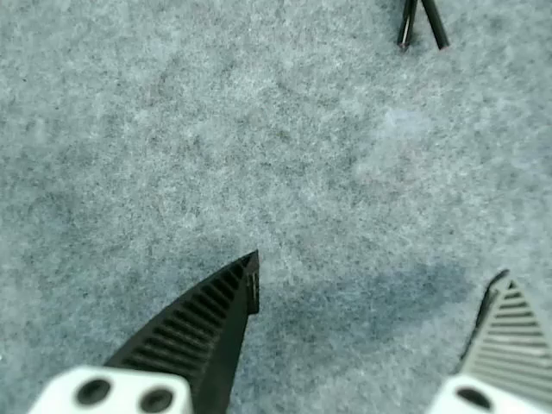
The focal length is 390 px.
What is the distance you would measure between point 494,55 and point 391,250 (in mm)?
69

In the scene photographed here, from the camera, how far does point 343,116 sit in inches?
5.09

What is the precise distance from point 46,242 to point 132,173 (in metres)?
0.042

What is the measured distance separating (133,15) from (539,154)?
0.145 meters

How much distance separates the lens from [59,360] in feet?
0.464

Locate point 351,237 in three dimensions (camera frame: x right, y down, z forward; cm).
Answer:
(2.5, 1.0, 12.7)

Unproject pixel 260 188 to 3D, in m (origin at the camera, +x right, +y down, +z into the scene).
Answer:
(-0.005, -0.006, 0.133)

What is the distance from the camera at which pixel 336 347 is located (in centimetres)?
12.7

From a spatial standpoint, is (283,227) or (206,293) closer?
(206,293)

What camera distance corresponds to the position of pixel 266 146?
133 millimetres

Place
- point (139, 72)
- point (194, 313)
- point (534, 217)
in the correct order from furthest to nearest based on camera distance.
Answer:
point (139, 72) → point (534, 217) → point (194, 313)

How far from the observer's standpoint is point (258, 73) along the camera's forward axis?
0.134 metres

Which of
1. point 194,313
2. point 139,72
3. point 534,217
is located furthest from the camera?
point 139,72

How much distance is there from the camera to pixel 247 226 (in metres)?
0.133

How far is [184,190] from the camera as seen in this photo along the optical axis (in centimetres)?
13.7

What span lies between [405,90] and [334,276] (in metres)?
0.065

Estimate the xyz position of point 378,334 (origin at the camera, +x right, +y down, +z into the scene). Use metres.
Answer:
(0.033, 0.041, 0.125)

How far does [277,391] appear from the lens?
129mm

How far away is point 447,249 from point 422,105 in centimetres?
4.7

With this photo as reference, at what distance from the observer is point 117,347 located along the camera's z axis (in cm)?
13.8

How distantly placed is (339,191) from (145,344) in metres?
0.075

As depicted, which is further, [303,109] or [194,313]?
[303,109]

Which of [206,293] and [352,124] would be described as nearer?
[206,293]
